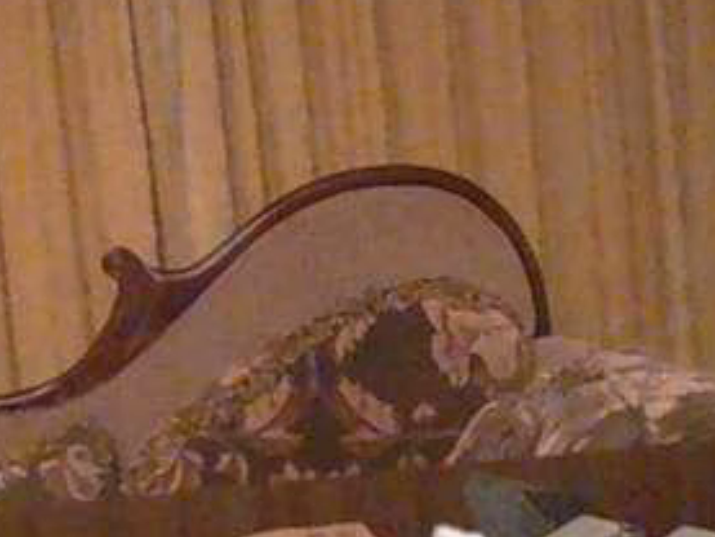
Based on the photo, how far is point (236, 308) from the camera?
1892mm

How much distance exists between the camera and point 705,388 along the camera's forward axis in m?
1.410

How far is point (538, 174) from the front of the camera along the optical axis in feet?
8.507

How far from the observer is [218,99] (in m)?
2.412

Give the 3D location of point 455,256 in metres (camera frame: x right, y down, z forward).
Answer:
(0.176, -0.022, 1.959)

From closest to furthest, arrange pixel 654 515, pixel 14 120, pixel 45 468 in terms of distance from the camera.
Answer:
pixel 654 515, pixel 45 468, pixel 14 120

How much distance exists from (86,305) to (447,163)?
3.120 feet

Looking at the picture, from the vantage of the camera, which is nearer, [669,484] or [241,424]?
[669,484]

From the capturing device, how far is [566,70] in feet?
8.512

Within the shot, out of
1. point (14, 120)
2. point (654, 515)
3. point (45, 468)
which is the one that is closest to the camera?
point (654, 515)

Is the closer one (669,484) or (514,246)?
(669,484)

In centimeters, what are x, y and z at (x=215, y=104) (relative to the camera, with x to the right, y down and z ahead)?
(-34.3, -39.5, 241.1)

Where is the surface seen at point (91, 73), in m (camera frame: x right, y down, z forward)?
(-0.636, -0.469, 2.357)

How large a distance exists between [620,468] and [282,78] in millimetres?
1828

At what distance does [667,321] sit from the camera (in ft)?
8.695

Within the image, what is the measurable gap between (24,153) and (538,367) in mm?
1323

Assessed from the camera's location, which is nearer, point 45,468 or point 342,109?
point 45,468

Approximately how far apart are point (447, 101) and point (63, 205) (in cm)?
97.5

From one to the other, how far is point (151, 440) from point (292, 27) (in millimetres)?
1198

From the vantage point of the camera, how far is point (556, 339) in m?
1.914

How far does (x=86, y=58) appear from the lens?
2.353 metres

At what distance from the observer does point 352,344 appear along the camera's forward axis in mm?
1704

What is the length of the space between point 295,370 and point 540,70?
123.1 centimetres
